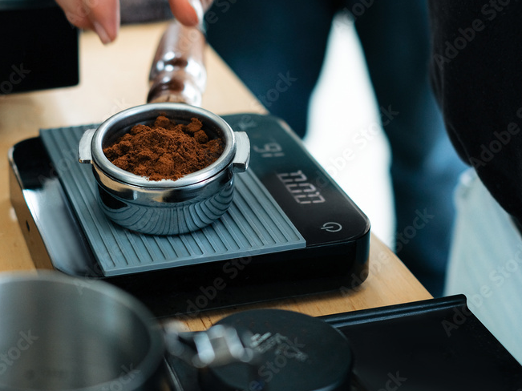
Query: From where this photo was taken, how far away is the digital kitchen scale at (204, 261)?
Result: 21.0 inches
Query: Estimate the distance from the camera to the spot at pixel (345, 290).
Result: 22.4 inches
Query: How far does the camera sit from the stainless steel portafilter basket at (188, 189)?
Result: 20.8 inches
Query: Could you tell me how far apart the stainless steel portafilter basket at (188, 189) and the digital kitchen scale at (204, 261) really are?
Result: 1.4 inches
Query: So how far is the spot at pixel (173, 46) from the spot at pixel (345, 290)?
Result: 7.2 inches
Query: What's the camera's distance to the spot at pixel (455, 320)?
Result: 20.2 inches
Query: I'm wondering how far the spot at pixel (502, 163) is from the spot at pixel (455, 320).
Result: 4.1 inches
Query: quick q: the spot at pixel (502, 163) under 10 inches from the cam? Return a boolean.
Result: False
